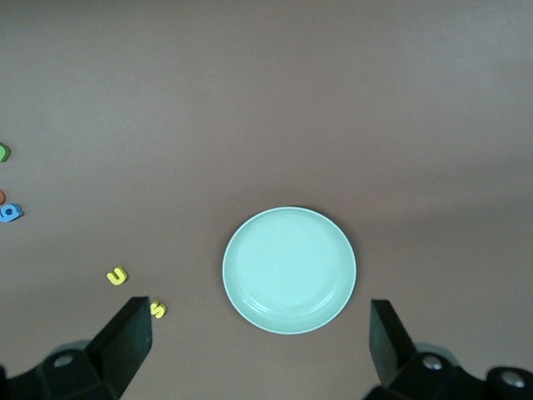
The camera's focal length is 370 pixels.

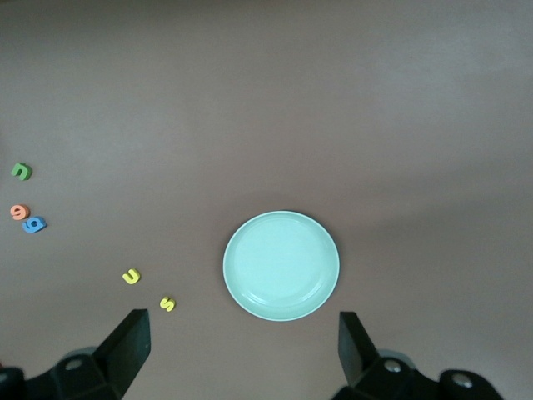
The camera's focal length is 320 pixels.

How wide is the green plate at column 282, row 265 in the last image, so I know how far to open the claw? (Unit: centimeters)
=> 20.0
